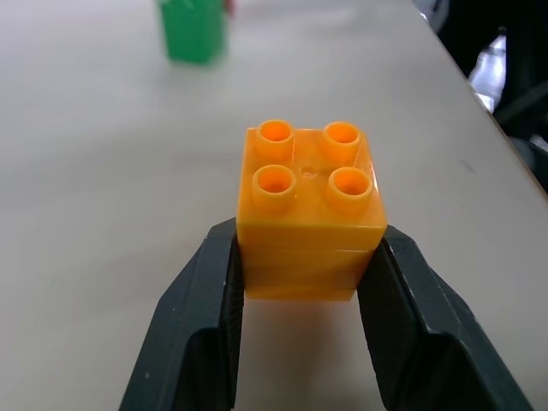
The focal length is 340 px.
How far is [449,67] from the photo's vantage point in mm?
236

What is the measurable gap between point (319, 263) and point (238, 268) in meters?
0.020

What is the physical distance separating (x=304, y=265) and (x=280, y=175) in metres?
0.023

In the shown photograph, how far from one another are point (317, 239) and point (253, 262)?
0.018 meters

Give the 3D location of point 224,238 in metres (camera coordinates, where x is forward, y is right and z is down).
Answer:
(0.080, -0.012, 0.008)

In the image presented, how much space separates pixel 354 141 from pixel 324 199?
0.019 m

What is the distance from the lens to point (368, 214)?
0.075 m

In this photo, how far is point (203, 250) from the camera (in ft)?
0.248

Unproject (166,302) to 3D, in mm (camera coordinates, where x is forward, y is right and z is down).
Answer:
(63, -20, 18)

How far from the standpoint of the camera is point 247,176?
0.270 ft

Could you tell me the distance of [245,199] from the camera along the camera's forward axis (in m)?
0.078

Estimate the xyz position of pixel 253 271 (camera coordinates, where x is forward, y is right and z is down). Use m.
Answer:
(0.086, -0.005, 0.017)

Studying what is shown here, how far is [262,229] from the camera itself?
7.4 centimetres

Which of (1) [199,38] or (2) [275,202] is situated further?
(1) [199,38]

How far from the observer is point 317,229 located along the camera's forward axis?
0.073m

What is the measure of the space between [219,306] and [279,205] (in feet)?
0.080

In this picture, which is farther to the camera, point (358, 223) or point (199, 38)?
point (199, 38)

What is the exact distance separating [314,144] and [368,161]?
15 millimetres

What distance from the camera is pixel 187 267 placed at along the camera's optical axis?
0.232 ft

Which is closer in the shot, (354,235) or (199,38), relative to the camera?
(354,235)

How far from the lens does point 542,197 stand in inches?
5.85
